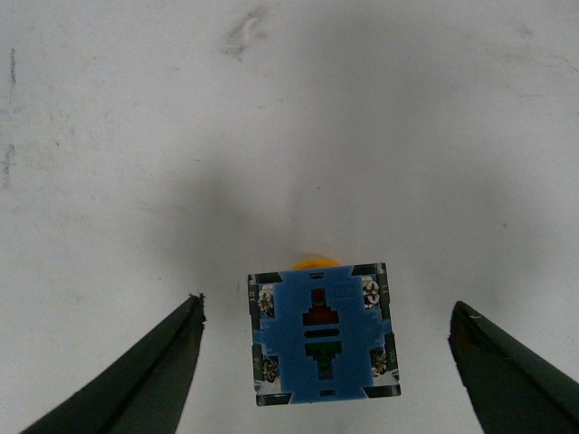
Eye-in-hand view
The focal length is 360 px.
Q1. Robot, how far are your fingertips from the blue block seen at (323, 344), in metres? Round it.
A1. 0.02 metres

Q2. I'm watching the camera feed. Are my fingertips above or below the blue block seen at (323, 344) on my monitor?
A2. above

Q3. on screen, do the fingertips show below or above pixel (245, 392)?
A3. above

